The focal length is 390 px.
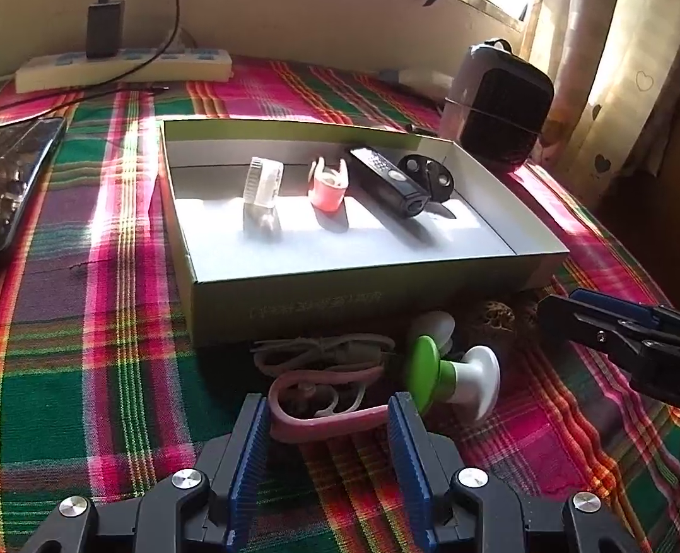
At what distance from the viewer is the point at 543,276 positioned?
0.795 ft

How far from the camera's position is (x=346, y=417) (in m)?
0.129

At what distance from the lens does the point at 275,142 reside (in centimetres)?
25.3

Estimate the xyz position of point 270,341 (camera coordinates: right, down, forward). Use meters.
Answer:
(-0.027, 0.025, 0.148)

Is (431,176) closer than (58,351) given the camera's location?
No

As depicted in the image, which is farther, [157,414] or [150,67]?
[150,67]

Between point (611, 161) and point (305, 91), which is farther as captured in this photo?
point (611, 161)

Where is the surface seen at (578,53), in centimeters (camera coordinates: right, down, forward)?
(36.2, -34.5, 43.9)

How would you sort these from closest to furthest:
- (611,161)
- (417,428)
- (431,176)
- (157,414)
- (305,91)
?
(417,428)
(157,414)
(431,176)
(305,91)
(611,161)

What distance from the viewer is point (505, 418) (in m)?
0.166

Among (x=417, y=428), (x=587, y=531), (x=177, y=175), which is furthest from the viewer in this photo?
(x=177, y=175)

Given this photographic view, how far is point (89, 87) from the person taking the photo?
0.317 meters

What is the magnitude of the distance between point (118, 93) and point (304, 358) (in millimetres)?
343

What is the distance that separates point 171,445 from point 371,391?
3.20 inches

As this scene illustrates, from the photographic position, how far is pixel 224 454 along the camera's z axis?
8.2 centimetres

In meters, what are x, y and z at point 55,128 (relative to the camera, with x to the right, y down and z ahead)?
(-0.207, -0.114, 0.215)

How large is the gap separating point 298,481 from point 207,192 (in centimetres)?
17.1

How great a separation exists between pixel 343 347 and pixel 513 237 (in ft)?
0.632

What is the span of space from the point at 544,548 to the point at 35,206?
0.885 feet

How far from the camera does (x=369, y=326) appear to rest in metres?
0.177

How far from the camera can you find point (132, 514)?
6.3cm

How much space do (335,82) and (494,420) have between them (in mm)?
499

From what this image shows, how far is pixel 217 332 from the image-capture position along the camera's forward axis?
0.454 ft
